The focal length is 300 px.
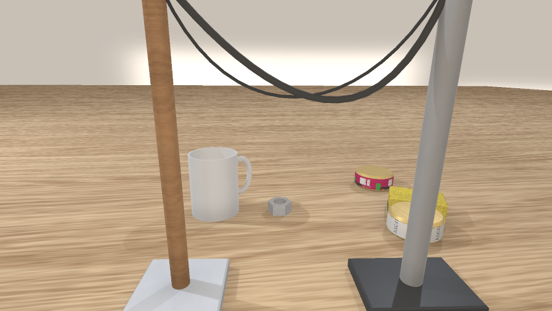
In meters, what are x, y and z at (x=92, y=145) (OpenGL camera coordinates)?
(-0.630, 0.035, -1.011)

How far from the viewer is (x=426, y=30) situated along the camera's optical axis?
274 millimetres

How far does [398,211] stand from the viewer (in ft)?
1.583

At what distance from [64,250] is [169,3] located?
0.384 m

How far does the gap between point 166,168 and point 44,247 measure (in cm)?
29.9

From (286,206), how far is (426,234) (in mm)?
255

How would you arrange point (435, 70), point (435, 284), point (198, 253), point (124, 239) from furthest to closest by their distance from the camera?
1. point (124, 239)
2. point (198, 253)
3. point (435, 284)
4. point (435, 70)

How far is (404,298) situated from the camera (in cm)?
32.5

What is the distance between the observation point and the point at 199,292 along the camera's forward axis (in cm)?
33.0

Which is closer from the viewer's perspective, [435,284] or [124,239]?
[435,284]

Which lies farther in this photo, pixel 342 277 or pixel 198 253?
pixel 198 253

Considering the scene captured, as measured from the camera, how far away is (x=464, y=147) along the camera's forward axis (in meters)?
1.039

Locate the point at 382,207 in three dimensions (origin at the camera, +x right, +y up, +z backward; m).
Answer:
(0.208, -0.100, -0.576)

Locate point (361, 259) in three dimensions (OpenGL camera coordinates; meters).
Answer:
(0.113, -0.138, -0.391)

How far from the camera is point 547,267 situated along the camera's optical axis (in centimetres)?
40.3

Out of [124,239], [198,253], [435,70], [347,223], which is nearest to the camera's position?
[435,70]

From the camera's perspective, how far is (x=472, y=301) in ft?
1.056

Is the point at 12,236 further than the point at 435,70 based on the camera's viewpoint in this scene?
Yes

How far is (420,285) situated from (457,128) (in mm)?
1279

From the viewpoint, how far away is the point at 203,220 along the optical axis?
51.5 centimetres

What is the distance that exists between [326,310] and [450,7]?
326mm

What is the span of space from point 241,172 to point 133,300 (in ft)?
1.510

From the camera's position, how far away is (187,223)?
0.509 metres
